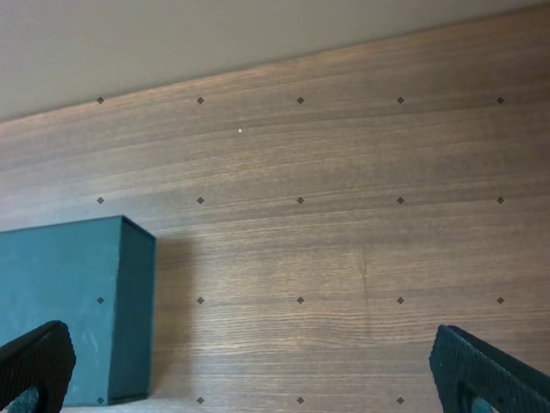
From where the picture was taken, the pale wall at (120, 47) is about 0.487 m away.
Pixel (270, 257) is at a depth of 0.428 m.
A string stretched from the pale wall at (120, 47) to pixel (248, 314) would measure 0.386 m.
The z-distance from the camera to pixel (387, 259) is 0.407 m.
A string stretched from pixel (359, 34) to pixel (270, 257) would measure 0.326 m.
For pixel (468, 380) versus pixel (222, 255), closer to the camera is pixel (468, 380).
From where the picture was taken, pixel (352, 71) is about 0.506 m away.
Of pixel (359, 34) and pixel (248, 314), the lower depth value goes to pixel (248, 314).
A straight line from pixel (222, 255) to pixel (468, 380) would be 0.372 m long.
